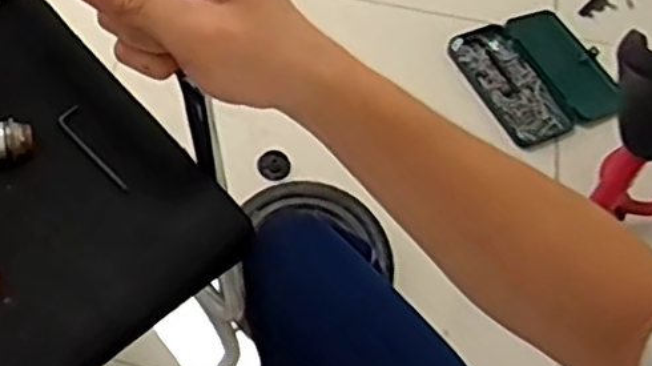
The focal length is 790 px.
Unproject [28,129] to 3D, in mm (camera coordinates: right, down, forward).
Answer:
(-309, -54, 790)

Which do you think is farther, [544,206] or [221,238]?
[221,238]

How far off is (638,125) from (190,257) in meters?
0.62

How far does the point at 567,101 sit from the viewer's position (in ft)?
4.74

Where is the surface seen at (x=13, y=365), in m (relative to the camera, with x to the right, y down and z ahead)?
(-0.279, 0.163, 0.697)

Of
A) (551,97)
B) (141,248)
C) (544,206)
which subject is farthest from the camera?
(551,97)

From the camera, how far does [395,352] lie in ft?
2.20

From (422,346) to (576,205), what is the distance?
30.4 cm

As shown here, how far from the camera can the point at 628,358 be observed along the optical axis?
42.0cm

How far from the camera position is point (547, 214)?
39.9cm

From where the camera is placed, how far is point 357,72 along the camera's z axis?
1.174 ft

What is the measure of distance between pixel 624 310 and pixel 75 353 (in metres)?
0.49

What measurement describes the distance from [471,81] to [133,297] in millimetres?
901

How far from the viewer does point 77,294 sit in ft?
2.39

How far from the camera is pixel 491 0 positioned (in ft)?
5.20

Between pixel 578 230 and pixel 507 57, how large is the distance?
3.735 ft

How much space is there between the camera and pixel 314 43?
344 millimetres

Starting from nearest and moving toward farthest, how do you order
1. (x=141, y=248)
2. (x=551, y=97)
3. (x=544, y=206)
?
(x=544, y=206) → (x=141, y=248) → (x=551, y=97)

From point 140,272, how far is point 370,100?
0.46 meters

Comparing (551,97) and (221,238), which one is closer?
(221,238)

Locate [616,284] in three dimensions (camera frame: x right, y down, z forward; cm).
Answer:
(13.1, 4.5, 40.2)

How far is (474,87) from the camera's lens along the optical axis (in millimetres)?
1467
